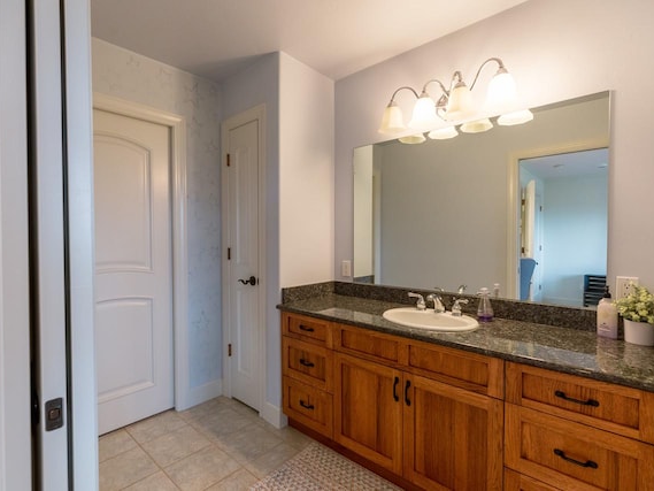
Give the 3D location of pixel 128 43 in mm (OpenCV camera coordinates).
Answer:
(-1241, -1261, 2103)

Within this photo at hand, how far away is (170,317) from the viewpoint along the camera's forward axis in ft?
8.16

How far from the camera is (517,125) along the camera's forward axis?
1.83 m

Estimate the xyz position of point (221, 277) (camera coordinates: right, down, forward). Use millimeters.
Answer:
(-850, 258, 2722)

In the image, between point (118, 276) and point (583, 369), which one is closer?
point (583, 369)

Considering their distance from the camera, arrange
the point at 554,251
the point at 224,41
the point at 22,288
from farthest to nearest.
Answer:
the point at 224,41 > the point at 554,251 > the point at 22,288

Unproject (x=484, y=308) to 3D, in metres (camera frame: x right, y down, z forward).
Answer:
(0.83, 0.34, 1.83)

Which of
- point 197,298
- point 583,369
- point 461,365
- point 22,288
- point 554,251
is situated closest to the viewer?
point 22,288

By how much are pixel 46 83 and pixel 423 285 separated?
199cm

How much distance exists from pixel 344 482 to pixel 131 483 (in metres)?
1.10

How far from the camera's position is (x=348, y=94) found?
252cm

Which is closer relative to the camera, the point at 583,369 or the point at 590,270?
the point at 583,369

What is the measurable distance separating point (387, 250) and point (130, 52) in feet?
7.03

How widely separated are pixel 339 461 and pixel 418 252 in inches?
51.9

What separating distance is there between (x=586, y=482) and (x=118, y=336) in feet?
8.24

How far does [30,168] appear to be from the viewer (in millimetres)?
592

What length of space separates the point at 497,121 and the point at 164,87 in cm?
217

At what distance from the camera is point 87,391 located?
647 mm

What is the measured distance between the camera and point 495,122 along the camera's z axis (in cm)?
190

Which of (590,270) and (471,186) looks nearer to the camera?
(590,270)

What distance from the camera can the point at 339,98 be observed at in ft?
8.44

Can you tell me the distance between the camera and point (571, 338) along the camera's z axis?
149 cm

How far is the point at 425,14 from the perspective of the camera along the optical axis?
184cm
